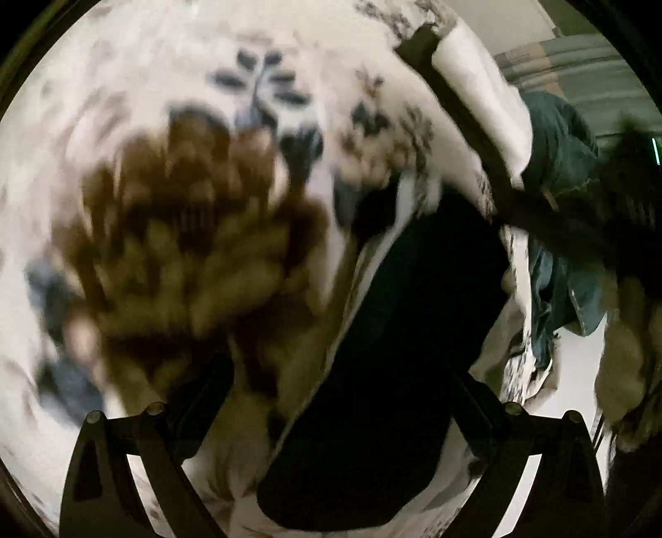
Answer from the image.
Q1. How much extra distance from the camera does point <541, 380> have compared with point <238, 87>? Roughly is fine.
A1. 0.42m

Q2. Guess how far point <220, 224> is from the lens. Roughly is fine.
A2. 0.12m

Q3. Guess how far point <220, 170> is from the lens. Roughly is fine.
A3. 0.12m

